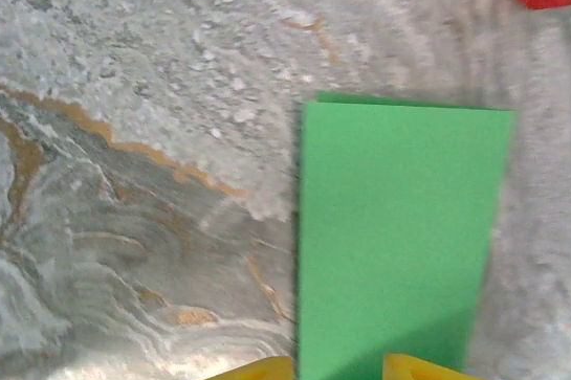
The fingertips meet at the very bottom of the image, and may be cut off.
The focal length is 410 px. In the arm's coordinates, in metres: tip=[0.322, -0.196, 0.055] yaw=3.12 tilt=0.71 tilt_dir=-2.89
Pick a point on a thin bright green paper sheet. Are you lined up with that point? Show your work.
Thin bright green paper sheet: at (398, 191)
Spot straight below the gripper: (251, 313)
Gap right in the image: about 0.053 m
Gap up in the image: about 0.031 m
Image right, in the arm's axes = (cos(yaw), sin(yaw)) = (cos(3.12), sin(3.12)) = (-1.000, 0.022)
Image up, in the arm's axes = (-sin(yaw), cos(yaw)) = (-0.022, -1.000)
Move = gap right * image right + gap up * image up = 0.053 * (-1.000, 0.022) + 0.031 * (-0.022, -1.000) = (-0.054, -0.030) m
Goal = tip + move = (0.322, -0.196) + (-0.054, -0.030) = (0.268, -0.226) m
Length of the move = sqrt((-0.054)^2 + (-0.030)^2) = 0.062 m
Lined up (within 0.02 m)? 0.062 >= 0.02, so no
